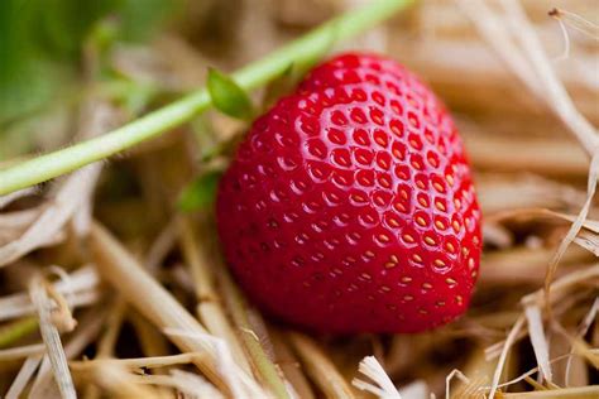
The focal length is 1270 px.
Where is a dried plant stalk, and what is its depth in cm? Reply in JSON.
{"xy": [147, 289], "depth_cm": 16.5}
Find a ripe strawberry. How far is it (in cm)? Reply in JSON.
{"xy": [353, 205], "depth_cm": 15.2}
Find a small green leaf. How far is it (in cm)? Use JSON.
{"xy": [229, 96], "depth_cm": 16.3}
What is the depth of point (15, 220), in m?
0.166
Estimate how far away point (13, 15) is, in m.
0.184
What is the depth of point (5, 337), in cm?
16.3
